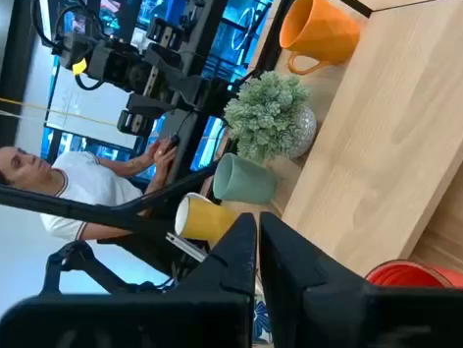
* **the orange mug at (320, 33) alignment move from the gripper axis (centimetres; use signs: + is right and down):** 12.7, -8.2
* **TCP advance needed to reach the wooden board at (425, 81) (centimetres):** 22.2
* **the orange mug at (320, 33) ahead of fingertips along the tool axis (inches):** 16.1
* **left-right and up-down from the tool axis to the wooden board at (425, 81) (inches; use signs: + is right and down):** 7.2, -1.2
